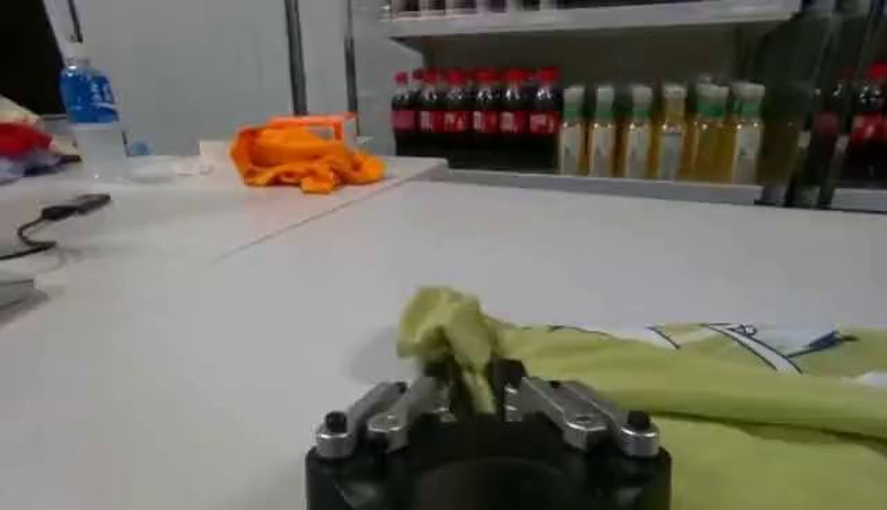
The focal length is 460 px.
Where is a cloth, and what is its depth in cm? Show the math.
Pixel: (279, 154)
Edge pixels: (230, 150), (383, 168)
Size in pixels = √((383 - 230)² + (168 - 150)²) = 154 px
Actual size ≈ 23.9 cm
Distance = focal length × actual size / size in pixels = 460 × 23.9 / 154 = 71.4 cm
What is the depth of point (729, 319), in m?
0.28
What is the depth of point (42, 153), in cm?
82.8
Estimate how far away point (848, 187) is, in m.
0.92
